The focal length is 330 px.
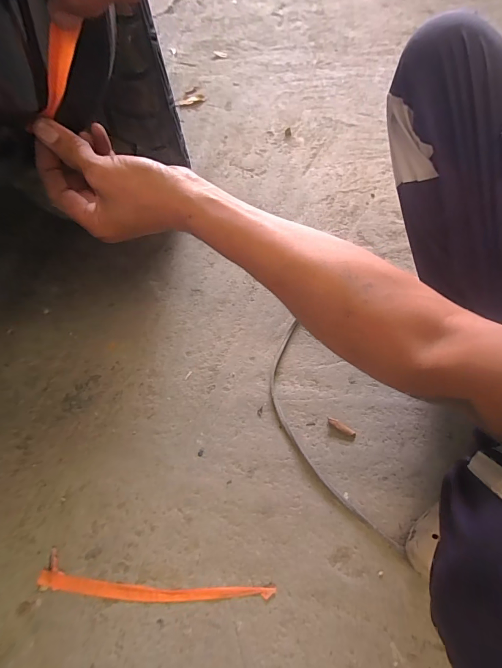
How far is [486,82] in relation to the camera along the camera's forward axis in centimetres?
33.7

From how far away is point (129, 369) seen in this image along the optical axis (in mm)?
647

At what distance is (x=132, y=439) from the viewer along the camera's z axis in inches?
22.61

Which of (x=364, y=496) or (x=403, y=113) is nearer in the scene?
(x=403, y=113)

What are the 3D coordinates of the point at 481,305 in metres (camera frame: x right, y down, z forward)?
(0.277, -0.033, 0.371)

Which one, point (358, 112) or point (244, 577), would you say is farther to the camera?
point (358, 112)

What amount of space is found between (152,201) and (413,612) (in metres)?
0.609

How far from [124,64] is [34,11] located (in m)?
0.210

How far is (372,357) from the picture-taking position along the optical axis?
0.792ft

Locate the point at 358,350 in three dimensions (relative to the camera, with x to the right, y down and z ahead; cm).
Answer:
(8.5, 1.4, 24.9)

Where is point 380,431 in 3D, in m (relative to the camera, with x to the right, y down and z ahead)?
(0.227, 0.171, 0.538)

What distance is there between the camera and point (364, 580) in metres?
0.440

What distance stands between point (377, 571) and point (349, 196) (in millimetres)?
818

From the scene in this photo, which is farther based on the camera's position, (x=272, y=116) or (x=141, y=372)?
(x=272, y=116)

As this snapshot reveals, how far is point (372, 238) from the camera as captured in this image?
785 millimetres

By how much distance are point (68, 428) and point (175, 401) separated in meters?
0.185

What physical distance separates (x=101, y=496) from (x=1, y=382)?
11.42 inches

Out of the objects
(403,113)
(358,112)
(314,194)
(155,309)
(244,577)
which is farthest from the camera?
(358,112)

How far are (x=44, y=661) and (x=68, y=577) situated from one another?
0.092 metres

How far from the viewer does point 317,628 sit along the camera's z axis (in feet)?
1.366

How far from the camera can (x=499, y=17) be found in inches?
52.08

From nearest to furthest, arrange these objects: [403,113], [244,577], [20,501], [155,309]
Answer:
[403,113], [244,577], [20,501], [155,309]

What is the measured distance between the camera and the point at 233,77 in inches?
47.55
